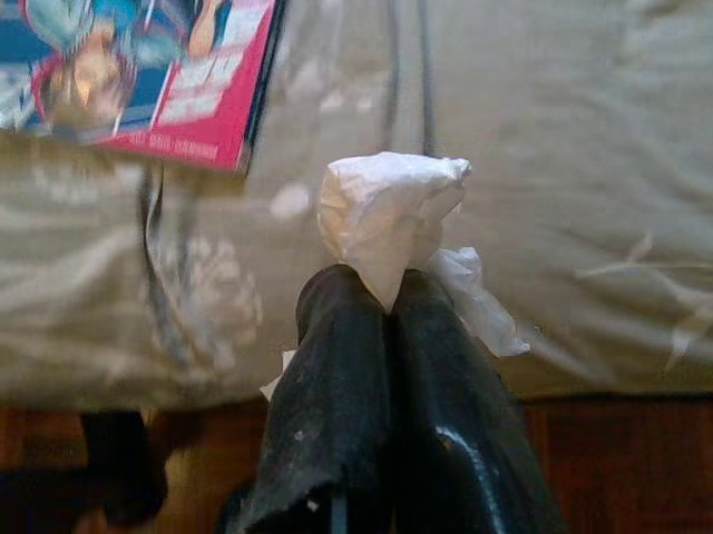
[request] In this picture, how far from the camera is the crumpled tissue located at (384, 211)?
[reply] 8.0 centimetres
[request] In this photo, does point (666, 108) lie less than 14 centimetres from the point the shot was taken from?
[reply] No
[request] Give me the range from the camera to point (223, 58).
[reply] 25.6 centimetres
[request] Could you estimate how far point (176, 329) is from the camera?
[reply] 25.5 centimetres
